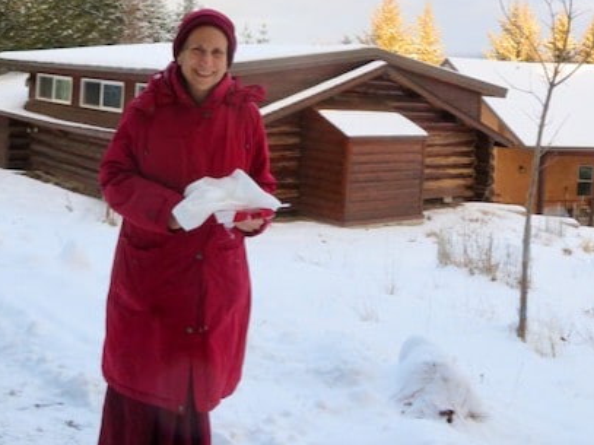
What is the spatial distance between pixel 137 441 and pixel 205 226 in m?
0.83

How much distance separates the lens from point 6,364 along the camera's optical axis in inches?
216

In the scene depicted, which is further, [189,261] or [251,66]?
[251,66]

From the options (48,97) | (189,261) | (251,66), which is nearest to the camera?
(189,261)

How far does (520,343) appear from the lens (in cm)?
718

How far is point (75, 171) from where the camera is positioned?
65.4 ft

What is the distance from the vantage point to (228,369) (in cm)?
337

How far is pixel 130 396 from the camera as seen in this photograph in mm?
3252

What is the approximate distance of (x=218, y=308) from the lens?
3.23 meters

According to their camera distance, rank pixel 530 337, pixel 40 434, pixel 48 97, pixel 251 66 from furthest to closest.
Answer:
pixel 48 97, pixel 251 66, pixel 530 337, pixel 40 434

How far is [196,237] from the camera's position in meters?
3.17

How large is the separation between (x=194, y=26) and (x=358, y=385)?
285 centimetres

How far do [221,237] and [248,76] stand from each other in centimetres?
1419

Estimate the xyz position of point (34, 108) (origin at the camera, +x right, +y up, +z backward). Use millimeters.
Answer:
(-6473, 2807, -22022)

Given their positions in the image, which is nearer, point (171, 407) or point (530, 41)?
point (171, 407)

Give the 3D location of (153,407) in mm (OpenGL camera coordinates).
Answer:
(-524, -679, -3289)

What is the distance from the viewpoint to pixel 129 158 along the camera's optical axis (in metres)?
3.23

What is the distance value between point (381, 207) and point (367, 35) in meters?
52.0

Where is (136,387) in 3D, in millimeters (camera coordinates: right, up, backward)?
(-577, -593, -3224)

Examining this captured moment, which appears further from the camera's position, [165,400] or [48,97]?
[48,97]

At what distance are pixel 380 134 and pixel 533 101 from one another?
1327 cm

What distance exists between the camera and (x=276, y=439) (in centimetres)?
442

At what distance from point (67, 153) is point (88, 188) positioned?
1.80m
